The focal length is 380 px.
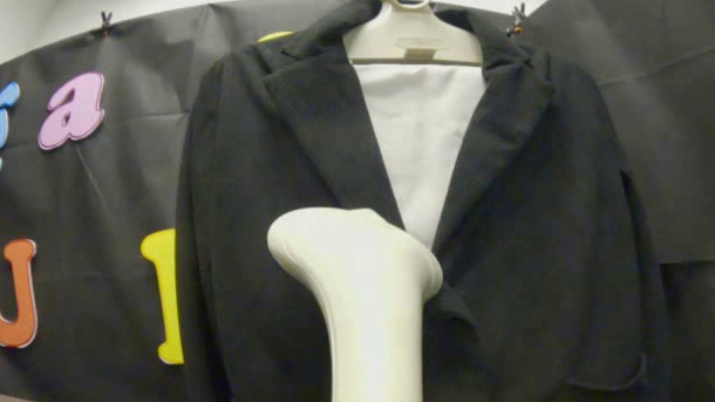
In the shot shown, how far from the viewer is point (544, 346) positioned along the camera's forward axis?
0.242 m

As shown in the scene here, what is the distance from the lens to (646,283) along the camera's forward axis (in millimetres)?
277

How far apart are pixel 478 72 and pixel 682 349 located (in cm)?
59.3

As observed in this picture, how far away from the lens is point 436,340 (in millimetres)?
253

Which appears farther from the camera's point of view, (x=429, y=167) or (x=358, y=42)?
(x=358, y=42)

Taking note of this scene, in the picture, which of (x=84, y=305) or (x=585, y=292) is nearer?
(x=585, y=292)

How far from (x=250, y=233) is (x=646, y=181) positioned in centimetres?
63.5

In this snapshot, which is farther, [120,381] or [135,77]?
[135,77]

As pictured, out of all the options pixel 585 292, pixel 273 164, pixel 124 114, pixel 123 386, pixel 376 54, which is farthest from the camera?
pixel 124 114

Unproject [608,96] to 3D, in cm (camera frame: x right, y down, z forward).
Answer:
(48.3, -26.8, 60.2)

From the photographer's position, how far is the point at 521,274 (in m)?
0.260

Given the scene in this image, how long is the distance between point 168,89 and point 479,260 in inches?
33.05

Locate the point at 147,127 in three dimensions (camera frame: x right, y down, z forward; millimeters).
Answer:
(-483, -218, 761)

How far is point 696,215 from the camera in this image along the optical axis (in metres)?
0.414

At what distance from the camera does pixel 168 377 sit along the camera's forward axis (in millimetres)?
657

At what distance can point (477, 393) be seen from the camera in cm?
23.7

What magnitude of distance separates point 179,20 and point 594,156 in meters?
1.024

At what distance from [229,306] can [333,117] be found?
19.7cm

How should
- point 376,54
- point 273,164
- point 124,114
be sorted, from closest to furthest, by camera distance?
1. point 273,164
2. point 376,54
3. point 124,114

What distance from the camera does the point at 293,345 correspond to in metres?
0.264

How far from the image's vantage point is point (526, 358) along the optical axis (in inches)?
9.48

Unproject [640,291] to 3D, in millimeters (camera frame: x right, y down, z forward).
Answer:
(270, 85, 276)

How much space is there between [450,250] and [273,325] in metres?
0.150
